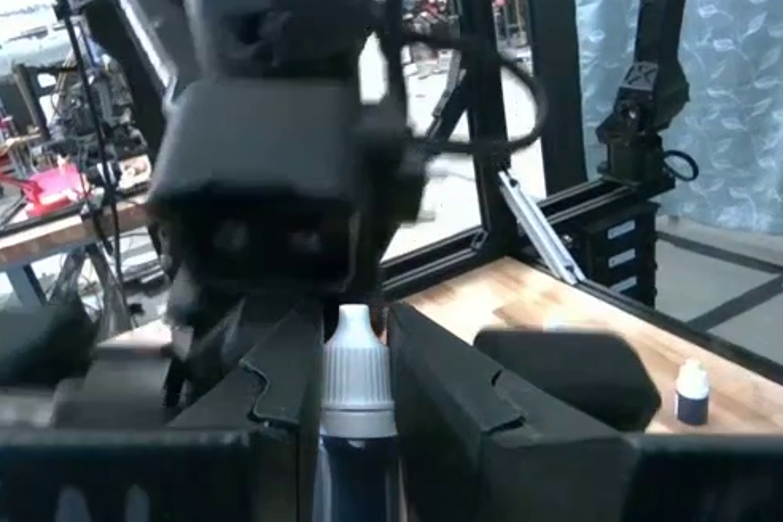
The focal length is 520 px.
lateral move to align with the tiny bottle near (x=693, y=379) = 251 mm to the right
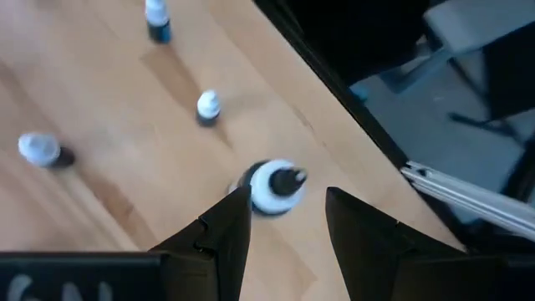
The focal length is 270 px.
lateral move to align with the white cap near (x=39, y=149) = 150 mm to the left
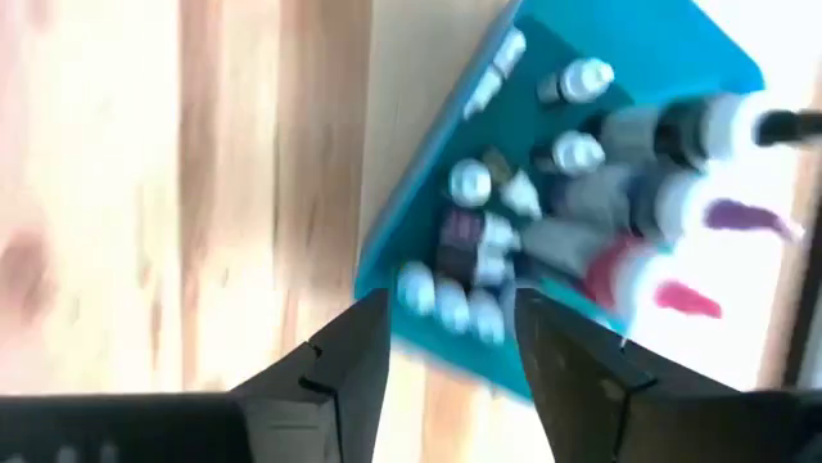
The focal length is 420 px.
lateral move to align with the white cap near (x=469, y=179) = 11 mm to the right
